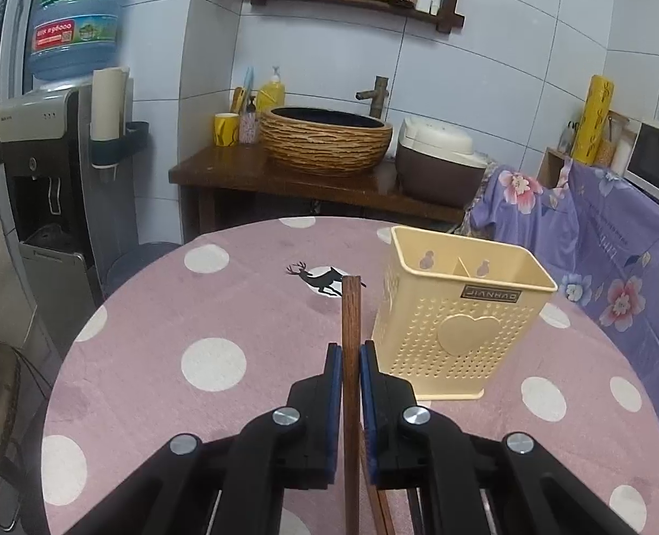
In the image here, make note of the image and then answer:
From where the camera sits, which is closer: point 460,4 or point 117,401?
point 117,401

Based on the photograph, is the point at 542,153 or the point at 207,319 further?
the point at 542,153

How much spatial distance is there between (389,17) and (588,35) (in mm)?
866

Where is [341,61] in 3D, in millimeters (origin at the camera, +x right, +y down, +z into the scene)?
(31, -728, 1018)

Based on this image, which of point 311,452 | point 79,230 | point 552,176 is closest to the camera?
point 311,452

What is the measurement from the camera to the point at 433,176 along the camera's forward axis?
75.0 centimetres

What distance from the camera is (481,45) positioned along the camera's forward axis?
3.053 feet

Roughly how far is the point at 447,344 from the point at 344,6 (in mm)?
1168

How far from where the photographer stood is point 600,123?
81.8 cm

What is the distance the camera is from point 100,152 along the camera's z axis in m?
0.604

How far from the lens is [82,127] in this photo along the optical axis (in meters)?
0.555

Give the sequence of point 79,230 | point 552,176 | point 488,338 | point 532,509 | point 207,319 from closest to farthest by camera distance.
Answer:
point 532,509 → point 488,338 → point 207,319 → point 79,230 → point 552,176

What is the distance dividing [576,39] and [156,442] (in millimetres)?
1680

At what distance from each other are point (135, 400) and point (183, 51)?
32.56 inches

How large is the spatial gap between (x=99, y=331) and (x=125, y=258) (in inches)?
25.40

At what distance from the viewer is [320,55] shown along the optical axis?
3.304ft

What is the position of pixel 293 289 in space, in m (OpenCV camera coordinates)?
(-0.048, 0.029, 0.439)

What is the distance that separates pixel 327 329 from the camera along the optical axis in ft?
1.261

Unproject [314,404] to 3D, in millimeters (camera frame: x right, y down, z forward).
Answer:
(-5, 38, 87)

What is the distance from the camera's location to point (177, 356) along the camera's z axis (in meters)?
0.316

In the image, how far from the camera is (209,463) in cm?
6.7

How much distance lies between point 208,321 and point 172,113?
2.252ft

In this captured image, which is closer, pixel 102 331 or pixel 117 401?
pixel 117 401
